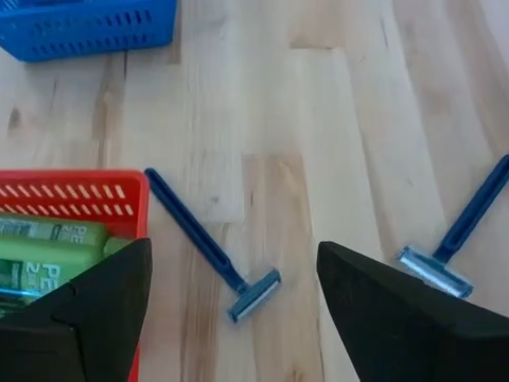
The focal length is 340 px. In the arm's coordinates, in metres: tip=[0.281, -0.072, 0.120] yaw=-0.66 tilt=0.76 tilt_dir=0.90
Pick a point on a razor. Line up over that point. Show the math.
Razor: pixel (212, 249)
Going straight down, the gripper lands at: (220, 296)
Gap right in the image ≈ -0.004 m
Gap up in the image ≈ 0.027 m
Image right, in the arm's axes = (cos(yaw), sin(yaw)) = (cos(-0.66), sin(-0.66)) = (0.790, -0.613)
Image up, in the arm's axes = (-sin(yaw), cos(yaw)) = (0.613, 0.790)
Move = gap right · image right + gap up · image up = -0.004 · (0.790, -0.613) + 0.027 · (0.613, 0.790) = (0.013, 0.024) m
New position = tip + move = (0.281, -0.072) + (0.013, 0.024) = (0.294, -0.048) m
Length of the move = √(0.013² + 0.024²) = 0.027 m
Lined up already (within 0.02 m)? 0.027 ≥ 0.02, so no
